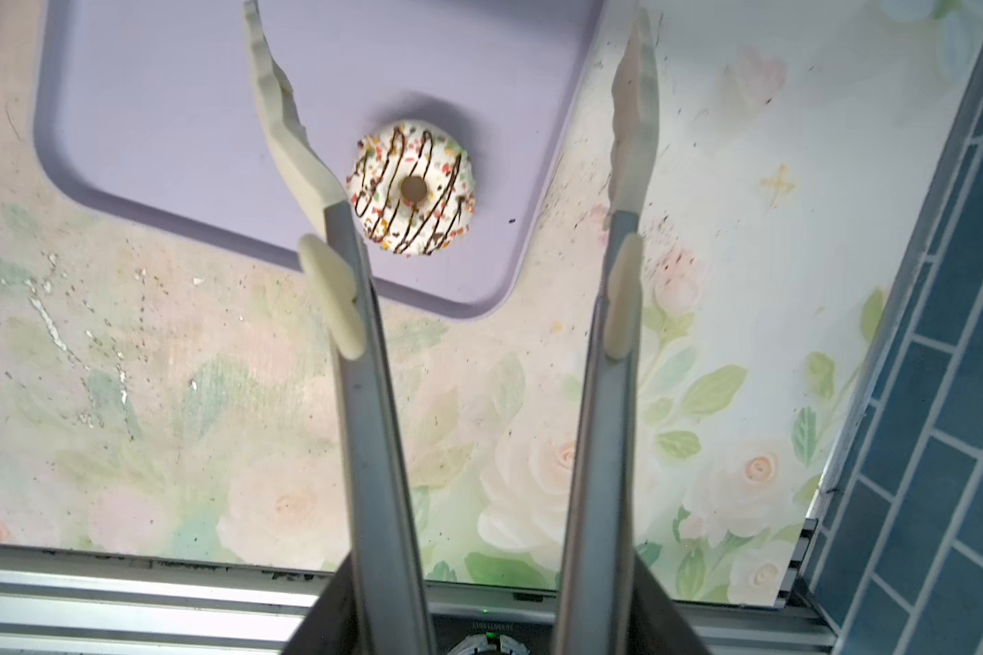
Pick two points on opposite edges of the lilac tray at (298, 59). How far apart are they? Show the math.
Physical size ≈ 28.0 cm
Edge pixels: (45, 26), (574, 95)
Size in pixels = √((574 − 45)² + (95 − 26)²) = 533 px
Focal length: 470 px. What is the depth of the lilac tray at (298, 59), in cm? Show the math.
Depth = focal length × physical size / size in pixels = 470 × 28.0 / 533 = 24.7 cm
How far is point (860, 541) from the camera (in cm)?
41.4
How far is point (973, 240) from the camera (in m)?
0.370
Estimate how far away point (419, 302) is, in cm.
29.0
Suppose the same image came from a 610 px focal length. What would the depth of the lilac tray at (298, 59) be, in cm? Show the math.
Depth = focal length × physical size / size in pixels = 610 × 28.0 / 533 = 32.0 cm
